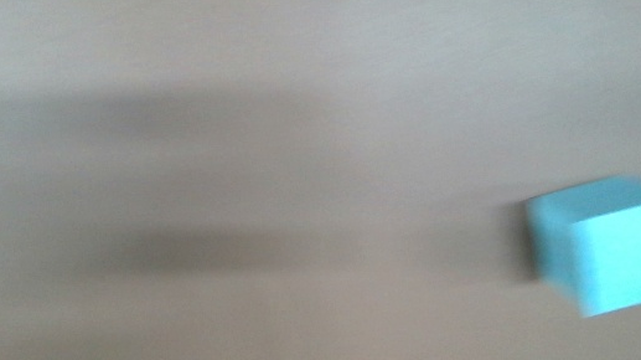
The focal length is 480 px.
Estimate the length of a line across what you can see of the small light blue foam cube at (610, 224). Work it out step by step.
Real size ≈ 8.2 cm
Endpoints: (600, 180), (629, 306)
Apparent size = √((629 − 600)² + (306 − 180)²) = 129 px
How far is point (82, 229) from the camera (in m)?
0.335
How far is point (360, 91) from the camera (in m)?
0.307
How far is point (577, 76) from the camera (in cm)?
30.2
